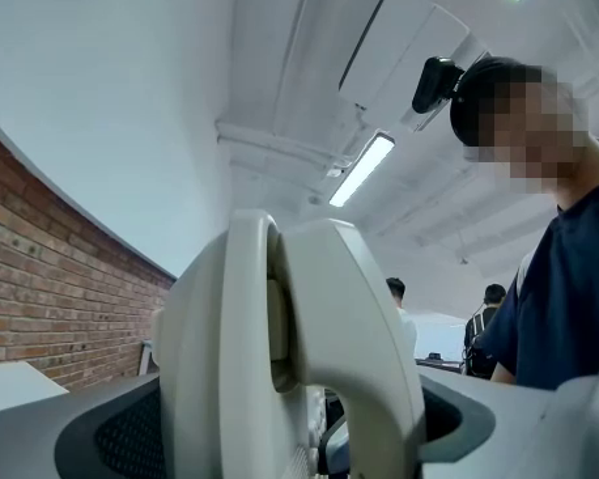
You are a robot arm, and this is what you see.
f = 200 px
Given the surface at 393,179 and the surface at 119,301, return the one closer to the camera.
the surface at 119,301
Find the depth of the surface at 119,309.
approx. 0.99 meters
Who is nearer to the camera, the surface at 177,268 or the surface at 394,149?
the surface at 177,268
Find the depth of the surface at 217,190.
approx. 2.32 meters
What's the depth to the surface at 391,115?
approx. 1.35 meters
